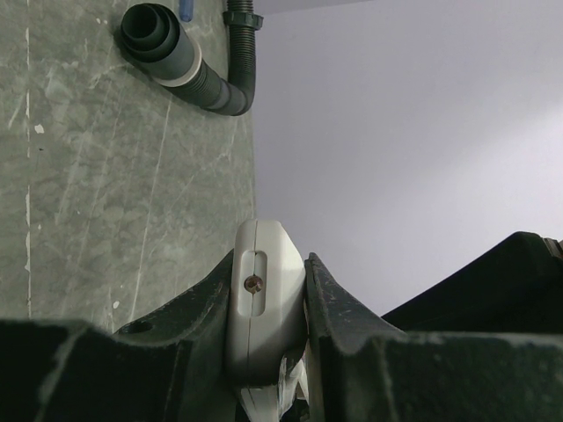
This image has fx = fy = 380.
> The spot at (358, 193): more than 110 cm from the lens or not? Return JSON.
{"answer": false}
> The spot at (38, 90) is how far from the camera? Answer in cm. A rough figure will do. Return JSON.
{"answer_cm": 24}
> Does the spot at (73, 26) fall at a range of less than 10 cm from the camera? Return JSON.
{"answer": false}
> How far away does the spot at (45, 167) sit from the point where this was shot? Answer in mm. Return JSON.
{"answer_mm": 242}
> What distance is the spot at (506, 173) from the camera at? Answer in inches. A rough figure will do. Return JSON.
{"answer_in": 31}
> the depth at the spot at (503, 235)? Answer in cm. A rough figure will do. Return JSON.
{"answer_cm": 77}
